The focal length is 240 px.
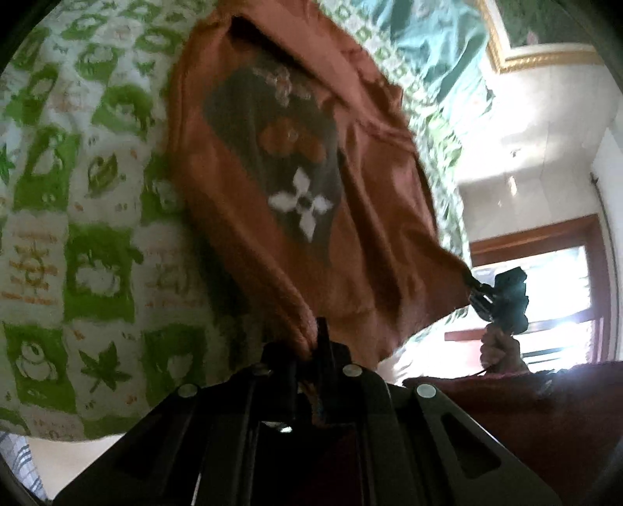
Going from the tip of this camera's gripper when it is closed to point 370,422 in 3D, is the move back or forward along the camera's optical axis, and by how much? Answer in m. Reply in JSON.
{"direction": "back", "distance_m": 0.079}

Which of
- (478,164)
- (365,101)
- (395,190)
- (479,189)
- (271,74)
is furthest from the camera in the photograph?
(479,189)

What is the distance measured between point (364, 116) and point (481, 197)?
6.487 ft

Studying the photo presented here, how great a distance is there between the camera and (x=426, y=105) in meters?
0.585

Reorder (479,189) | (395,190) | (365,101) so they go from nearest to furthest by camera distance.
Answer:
1. (395,190)
2. (365,101)
3. (479,189)

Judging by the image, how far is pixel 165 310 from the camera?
0.107 m

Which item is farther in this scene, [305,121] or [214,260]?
[305,121]

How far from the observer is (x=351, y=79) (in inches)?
12.77

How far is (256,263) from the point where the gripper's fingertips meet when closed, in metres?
0.046

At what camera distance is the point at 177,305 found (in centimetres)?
11.2

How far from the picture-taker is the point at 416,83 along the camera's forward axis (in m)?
0.509

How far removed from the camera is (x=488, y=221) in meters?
1.658

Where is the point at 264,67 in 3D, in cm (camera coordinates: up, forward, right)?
(18.9, 17.4, -4.2)

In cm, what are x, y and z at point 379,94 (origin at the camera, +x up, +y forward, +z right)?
(33.5, 37.8, 14.4)

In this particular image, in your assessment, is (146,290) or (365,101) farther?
(365,101)

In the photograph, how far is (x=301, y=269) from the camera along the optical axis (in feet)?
0.570

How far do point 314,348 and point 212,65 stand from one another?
21.1cm

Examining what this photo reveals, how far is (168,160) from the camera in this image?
0.376 ft

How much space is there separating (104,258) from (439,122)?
0.956m

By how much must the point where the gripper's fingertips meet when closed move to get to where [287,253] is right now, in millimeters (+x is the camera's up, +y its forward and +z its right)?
(40, 36, -14)

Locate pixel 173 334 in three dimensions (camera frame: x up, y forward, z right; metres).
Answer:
(-0.038, 0.109, -0.070)

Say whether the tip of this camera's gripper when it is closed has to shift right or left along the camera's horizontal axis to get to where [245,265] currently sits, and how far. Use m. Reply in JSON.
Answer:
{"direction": "left", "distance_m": 0.029}

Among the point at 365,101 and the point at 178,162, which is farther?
the point at 365,101

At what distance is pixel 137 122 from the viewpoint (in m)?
0.098

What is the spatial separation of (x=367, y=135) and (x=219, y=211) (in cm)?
30.5

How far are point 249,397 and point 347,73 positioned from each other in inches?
17.63

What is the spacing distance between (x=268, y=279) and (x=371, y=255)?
15.0 centimetres
